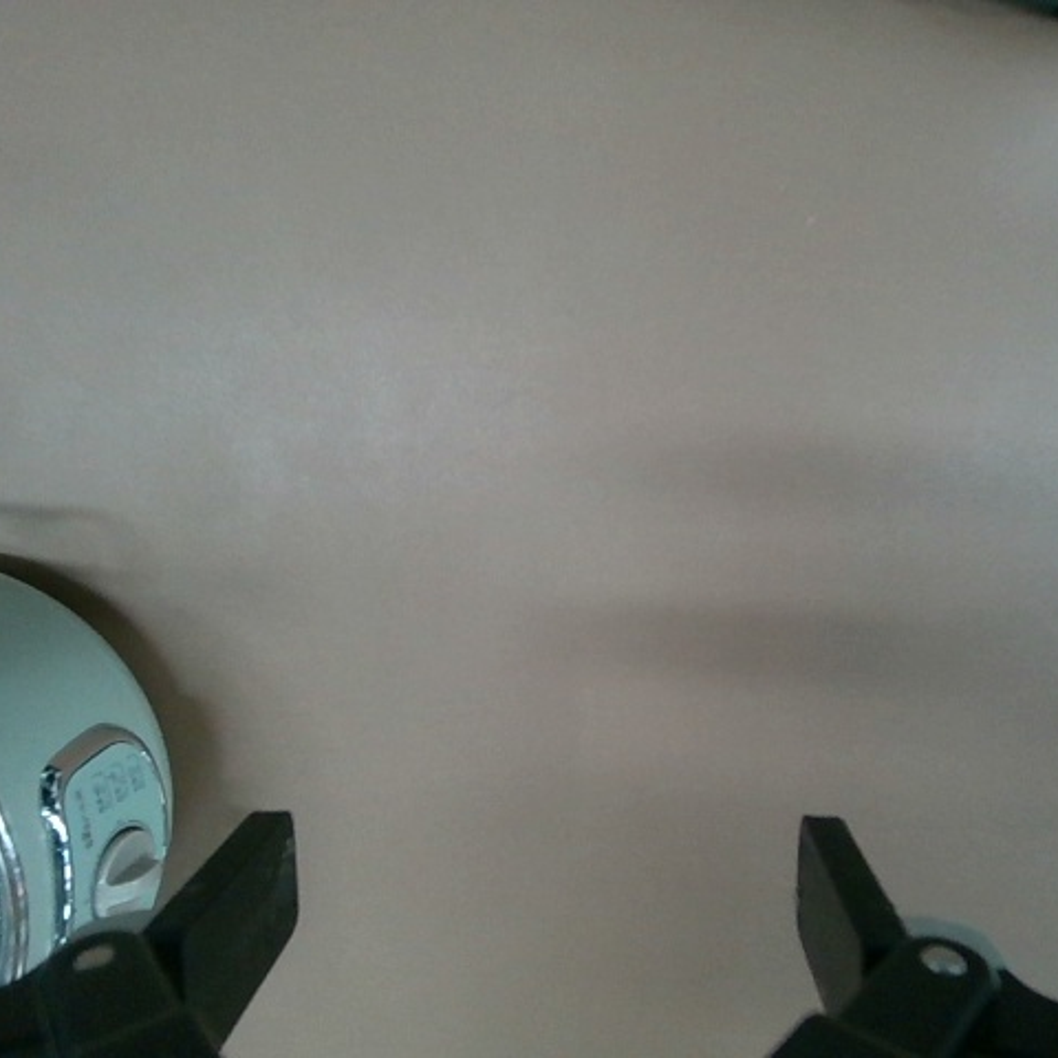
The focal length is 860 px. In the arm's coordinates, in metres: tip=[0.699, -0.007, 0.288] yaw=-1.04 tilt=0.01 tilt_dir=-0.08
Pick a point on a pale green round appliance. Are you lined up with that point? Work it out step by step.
Pale green round appliance: at (27, 754)
Where the gripper would land: (577, 613)
Offset right in the image ≈ -0.224 m
Offset up in the image ≈ -0.036 m
Image right, in the arm's axes = (cos(yaw), sin(yaw)) = (cos(-1.04), sin(-1.04)) = (0.506, -0.862)
Image up, in the arm's axes = (-sin(yaw), cos(yaw)) = (0.862, 0.506)
Move = offset right × image right + offset up × image up = -0.224 × (0.506, -0.862) + (-0.036) × (0.862, 0.506) = (-0.144, 0.175) m
New position = tip + move = (0.699, -0.007) + (-0.144, 0.175) = (0.555, 0.168) m
Length of the move = √((-0.144)² + 0.175²) = 0.227 m
Lined up (within 0.02 m)? 0.227 ≥ 0.02, so no
